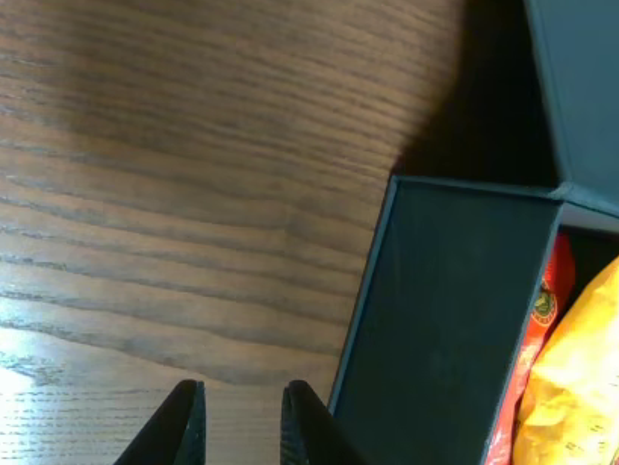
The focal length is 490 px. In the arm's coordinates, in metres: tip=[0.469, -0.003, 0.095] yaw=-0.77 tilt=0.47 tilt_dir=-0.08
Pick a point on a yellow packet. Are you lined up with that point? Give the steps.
Yellow packet: at (594, 368)
Spot straight below the gripper: (138, 277)
Gap right in the picture ≈ 0.203 m
Gap up in the picture ≈ -0.051 m
Picture right, in the arm's axes = (cos(yaw), sin(yaw)) = (cos(-0.77), sin(-0.77)) = (0.718, -0.696)
Picture up, in the arm's axes = (-sin(yaw), cos(yaw)) = (0.696, 0.718)
Move = gap right * picture right + gap up * picture up = 0.203 * (0.718, -0.696) + (-0.051) * (0.696, 0.718) = (0.110, -0.178) m
Target = tip + move = (0.469, -0.003) + (0.110, -0.178) = (0.579, -0.181) m
Length of the move = sqrt(0.110^2 + (-0.178)^2) = 0.209 m
Lined up (within 0.02 m)? 0.209 >= 0.02, so no
